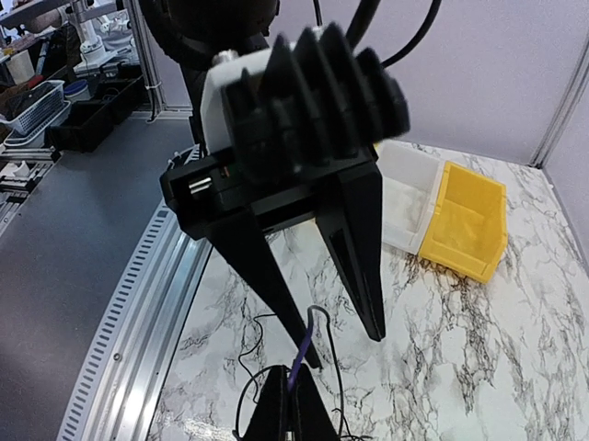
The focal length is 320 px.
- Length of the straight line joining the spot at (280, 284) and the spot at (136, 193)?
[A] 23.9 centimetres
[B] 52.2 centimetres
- B
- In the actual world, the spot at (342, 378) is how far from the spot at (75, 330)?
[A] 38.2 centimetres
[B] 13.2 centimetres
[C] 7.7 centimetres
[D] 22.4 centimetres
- A
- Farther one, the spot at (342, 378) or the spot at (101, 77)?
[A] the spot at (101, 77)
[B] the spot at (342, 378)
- A
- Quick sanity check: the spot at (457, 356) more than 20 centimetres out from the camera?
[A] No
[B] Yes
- B
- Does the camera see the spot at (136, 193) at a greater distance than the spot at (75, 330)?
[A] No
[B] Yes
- B
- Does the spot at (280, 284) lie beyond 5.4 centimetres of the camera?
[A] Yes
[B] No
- A
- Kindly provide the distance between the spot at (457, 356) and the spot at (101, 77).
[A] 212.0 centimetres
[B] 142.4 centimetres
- B
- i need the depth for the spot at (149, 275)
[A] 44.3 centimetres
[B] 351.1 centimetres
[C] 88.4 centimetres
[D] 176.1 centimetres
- A
